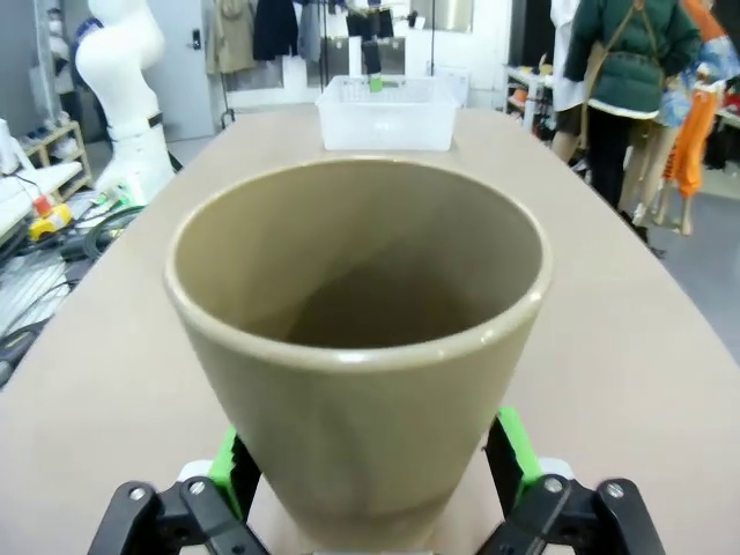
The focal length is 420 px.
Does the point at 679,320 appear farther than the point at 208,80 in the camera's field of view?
No

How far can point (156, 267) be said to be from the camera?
1.204ft

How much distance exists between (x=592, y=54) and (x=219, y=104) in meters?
3.274

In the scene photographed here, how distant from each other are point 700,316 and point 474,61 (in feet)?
12.543

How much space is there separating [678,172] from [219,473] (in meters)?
2.839

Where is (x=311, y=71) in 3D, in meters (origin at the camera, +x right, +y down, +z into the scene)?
(-0.558, -2.059, 3.476)

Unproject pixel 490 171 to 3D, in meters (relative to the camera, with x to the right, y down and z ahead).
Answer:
(0.164, -0.169, 0.548)

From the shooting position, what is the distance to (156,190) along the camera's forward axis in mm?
763

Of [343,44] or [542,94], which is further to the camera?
[343,44]

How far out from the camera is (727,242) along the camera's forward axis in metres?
2.132

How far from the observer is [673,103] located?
1.450m

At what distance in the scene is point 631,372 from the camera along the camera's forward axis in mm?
261

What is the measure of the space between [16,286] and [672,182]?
10.033 ft

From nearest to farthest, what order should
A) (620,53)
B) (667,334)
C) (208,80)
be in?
(667,334) → (620,53) → (208,80)

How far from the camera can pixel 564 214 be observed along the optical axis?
452 mm

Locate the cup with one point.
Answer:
(359, 347)

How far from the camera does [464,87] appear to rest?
342.6cm

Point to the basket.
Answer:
(387,115)

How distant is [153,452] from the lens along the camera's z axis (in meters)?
0.214
